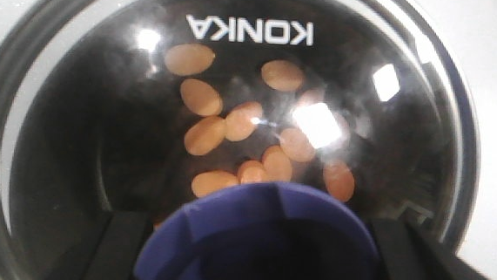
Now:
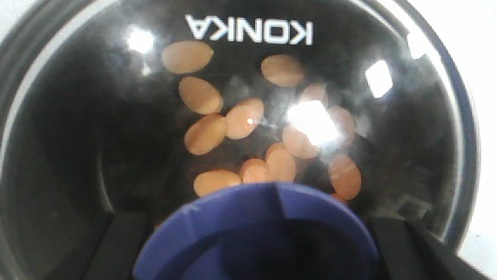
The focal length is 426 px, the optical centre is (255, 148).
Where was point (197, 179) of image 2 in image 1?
[195, 179]
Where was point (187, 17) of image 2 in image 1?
[188, 17]
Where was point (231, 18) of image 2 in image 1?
[231, 19]
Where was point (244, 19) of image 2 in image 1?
[244, 19]
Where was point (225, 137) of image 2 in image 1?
[225, 139]
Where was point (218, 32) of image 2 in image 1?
[219, 32]
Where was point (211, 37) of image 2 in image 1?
[211, 38]
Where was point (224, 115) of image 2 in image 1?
[223, 117]
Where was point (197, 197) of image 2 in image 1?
[195, 197]
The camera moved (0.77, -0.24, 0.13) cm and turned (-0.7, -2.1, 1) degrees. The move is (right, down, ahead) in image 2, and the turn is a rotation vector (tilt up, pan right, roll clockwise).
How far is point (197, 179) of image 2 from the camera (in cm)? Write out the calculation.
Same point in image 1: (195, 179)
Lens distortion: small
Without the rotation = (195, 179) rotated by (0.7, 2.1, -1) degrees = (211, 175)
Disparity in x = 211 - 197 = 14 px
Pixels from centre = 211 - 255 = -44 px
Depth = (focal length × move right - pixels from centre × move ahead) / disparity = (426 × 0.77 - (-44) × 0.13) / 14 = (328.02 - (-5.72)) / 14 = 333.74 / 14 = 23.8 cm
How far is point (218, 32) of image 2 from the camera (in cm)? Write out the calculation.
Same point in image 1: (219, 32)
Lens distortion: small
Without the rotation = (219, 32) rotated by (0.7, 2.1, -1) degrees = (233, 27)
Disparity in x = 233 - 218 = 15 px
Pixels from centre = 233 - 255 = -22 px
Depth = (focal length × move right - pixels from centre × move ahead) / disparity = (426 × 0.77 - (-22) × 0.13) / 15 = (328.02 - (-2.86)) / 15 = 330.88 / 15 = 22.1 cm
